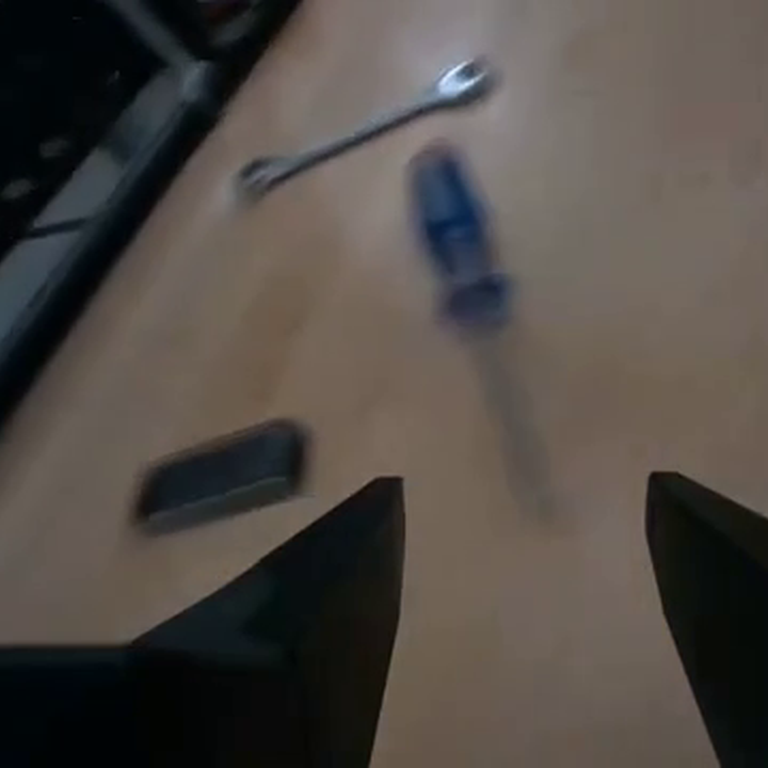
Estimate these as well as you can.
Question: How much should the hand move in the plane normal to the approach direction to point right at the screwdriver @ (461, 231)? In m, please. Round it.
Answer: 0.01 metres left, then 0.02 metres up

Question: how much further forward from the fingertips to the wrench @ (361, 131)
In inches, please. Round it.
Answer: 11 inches

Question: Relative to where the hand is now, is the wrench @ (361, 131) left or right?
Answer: left

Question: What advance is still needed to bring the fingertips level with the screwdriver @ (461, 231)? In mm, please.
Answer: 167 millimetres

